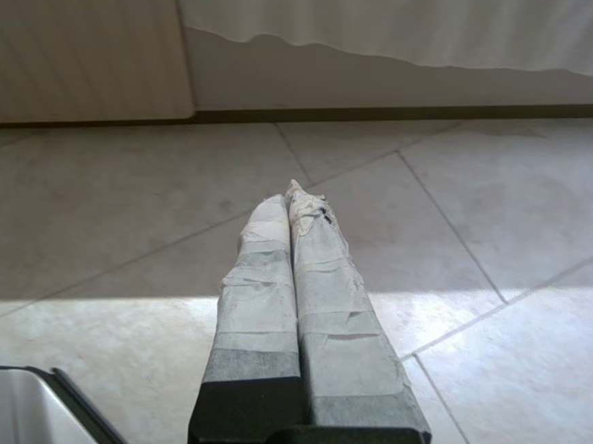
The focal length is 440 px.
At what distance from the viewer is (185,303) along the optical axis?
71.7 centimetres

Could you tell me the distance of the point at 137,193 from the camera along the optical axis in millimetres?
795

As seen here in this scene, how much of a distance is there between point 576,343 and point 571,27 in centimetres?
50.1

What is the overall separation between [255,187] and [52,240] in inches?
14.87

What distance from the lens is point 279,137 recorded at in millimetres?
878

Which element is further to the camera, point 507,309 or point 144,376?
point 507,309

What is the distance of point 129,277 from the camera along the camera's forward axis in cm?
72.5

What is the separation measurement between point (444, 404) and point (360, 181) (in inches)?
16.01

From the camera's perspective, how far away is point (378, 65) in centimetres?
76.3

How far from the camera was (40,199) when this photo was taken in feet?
2.53

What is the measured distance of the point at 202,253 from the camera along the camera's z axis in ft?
2.49

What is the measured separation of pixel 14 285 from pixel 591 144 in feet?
3.71

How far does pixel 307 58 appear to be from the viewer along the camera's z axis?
727 millimetres

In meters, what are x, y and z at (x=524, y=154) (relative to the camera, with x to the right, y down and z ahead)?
(0.449, -0.135, 0.919)

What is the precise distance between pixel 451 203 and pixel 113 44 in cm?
64.6

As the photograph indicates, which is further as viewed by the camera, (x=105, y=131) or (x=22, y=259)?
(x=105, y=131)

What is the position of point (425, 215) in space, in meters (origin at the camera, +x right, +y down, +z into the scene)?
(0.234, -0.012, 0.837)

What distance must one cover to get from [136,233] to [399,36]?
0.54 m

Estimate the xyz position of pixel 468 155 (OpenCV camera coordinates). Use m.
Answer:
(0.335, -0.131, 0.904)

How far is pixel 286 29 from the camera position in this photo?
66.0 centimetres
